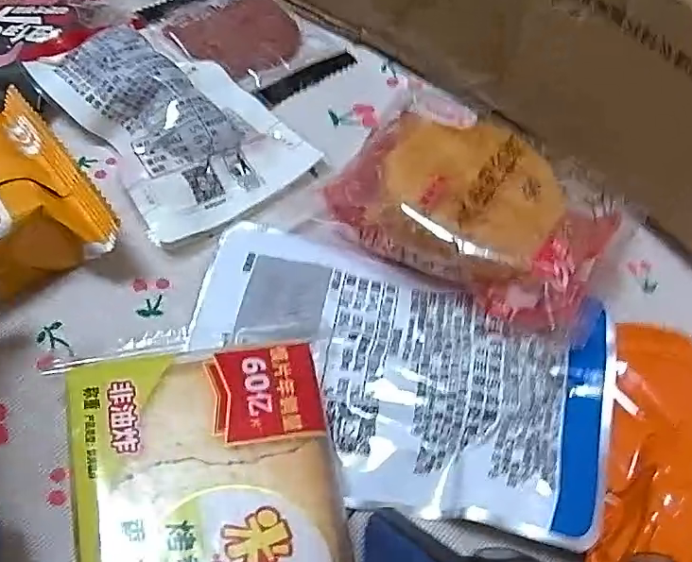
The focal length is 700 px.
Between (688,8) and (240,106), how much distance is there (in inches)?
5.62

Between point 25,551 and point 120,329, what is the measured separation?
0.207 feet

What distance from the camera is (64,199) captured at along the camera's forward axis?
170 millimetres

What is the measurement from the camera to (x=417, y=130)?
0.20 metres

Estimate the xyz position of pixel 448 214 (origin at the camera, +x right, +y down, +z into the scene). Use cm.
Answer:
(2.7, -1.7, 18.3)

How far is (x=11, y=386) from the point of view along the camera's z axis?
6.40 inches

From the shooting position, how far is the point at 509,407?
0.17m

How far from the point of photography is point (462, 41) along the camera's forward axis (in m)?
0.22

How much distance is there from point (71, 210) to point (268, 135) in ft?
0.24

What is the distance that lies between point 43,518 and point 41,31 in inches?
6.53

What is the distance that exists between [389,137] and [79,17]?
118 mm

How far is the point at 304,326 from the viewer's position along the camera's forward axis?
0.18 metres

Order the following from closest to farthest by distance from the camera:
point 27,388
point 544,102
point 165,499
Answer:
1. point 165,499
2. point 27,388
3. point 544,102

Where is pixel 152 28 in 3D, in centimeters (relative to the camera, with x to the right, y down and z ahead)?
(-6.9, -9.7, 24.7)

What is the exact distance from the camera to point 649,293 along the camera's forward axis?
21.2cm

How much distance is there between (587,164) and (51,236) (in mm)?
169

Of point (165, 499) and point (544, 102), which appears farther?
point (544, 102)

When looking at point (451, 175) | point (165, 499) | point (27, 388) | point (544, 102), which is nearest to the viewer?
point (165, 499)

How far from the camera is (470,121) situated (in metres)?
0.21

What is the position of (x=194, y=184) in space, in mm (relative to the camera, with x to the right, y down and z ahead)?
(-43, -28, 200)

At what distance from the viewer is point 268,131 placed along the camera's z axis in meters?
0.22

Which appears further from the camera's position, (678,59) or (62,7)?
(62,7)

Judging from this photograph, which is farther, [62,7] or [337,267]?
[62,7]
